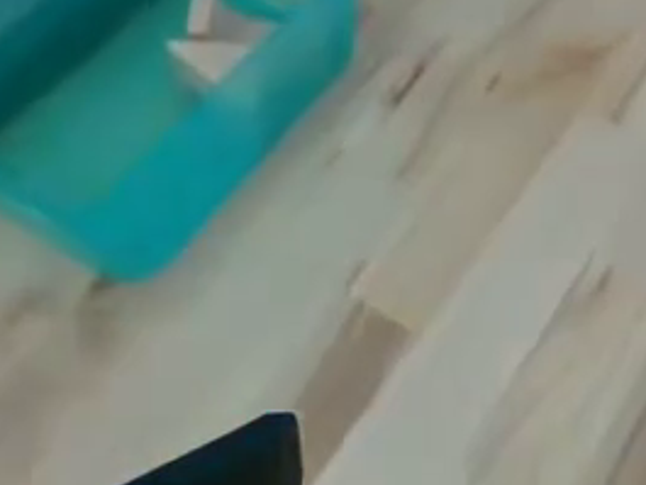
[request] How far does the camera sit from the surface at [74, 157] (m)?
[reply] 0.401 meters
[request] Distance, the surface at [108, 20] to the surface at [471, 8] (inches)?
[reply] 7.2 inches
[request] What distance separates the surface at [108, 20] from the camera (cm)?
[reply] 43.4 centimeters
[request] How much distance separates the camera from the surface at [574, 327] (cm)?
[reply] 32.6 centimeters
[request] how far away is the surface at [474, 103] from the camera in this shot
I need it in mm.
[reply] 395 millimeters
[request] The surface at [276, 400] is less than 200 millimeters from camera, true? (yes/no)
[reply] no
